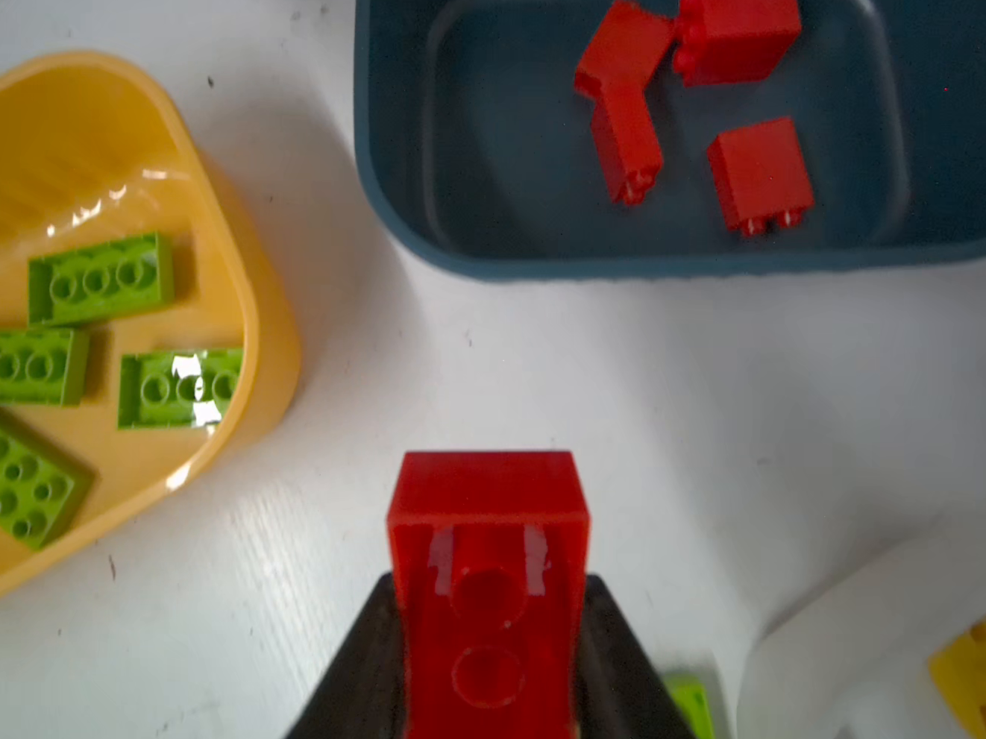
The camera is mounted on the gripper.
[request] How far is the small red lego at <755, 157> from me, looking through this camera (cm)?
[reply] 21.8
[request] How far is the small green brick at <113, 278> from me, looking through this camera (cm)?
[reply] 23.3
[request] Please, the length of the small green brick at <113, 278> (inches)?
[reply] 2.7
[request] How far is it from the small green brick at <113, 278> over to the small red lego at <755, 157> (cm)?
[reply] 29.4
